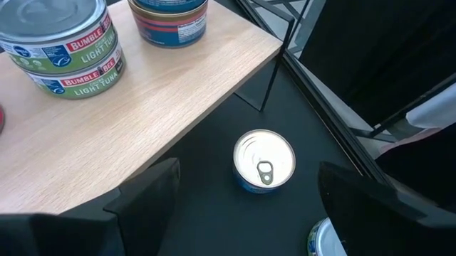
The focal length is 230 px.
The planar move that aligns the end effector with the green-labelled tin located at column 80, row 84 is 5.4 inches to the left and 0.9 inches up.
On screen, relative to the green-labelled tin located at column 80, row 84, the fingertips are lower.
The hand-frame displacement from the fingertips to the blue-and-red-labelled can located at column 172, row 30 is 2.7 inches to the left, 2.7 inches up and 6.2 inches forward.
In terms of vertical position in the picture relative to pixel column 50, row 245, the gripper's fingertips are further up.
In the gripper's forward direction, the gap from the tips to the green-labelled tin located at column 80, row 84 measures 3.9 inches.
